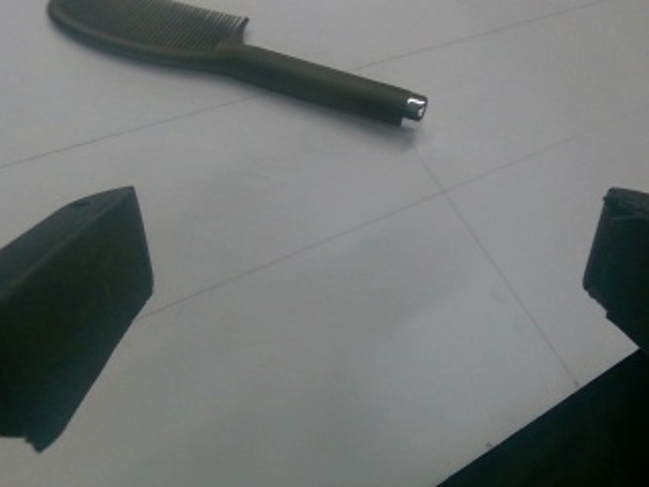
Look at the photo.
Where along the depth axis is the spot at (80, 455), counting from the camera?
15.4 centimetres
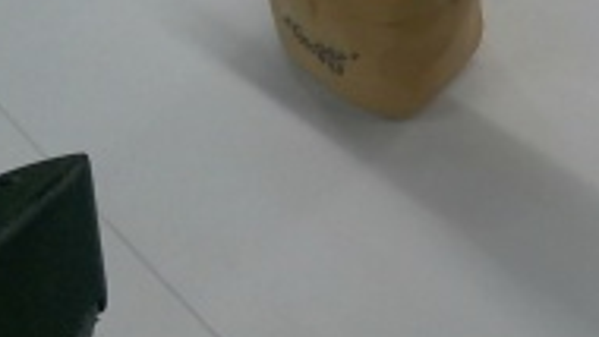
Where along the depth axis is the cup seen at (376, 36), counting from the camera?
22.8 centimetres
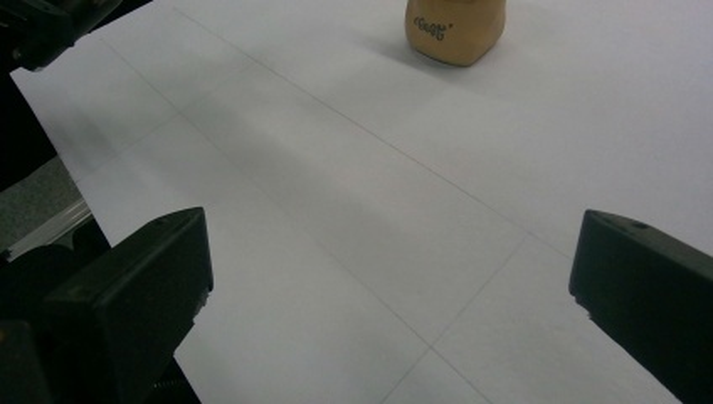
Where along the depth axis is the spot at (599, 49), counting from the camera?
30.0 centimetres
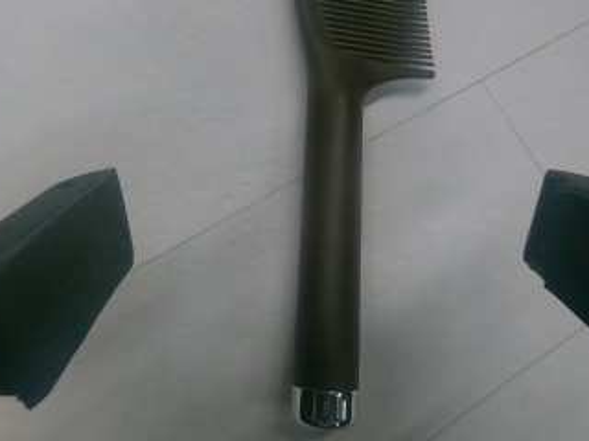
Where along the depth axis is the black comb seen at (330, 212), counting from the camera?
12.6 centimetres
